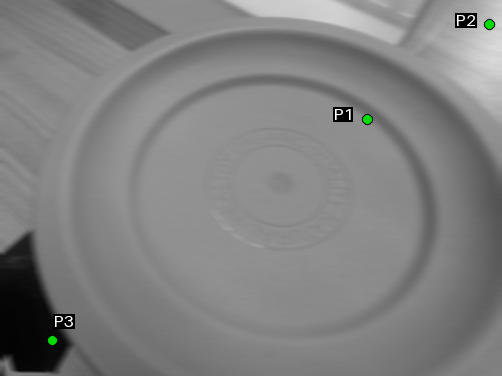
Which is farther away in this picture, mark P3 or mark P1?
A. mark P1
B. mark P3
A.
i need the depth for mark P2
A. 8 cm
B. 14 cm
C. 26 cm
C.
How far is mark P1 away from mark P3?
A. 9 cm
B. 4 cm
A.
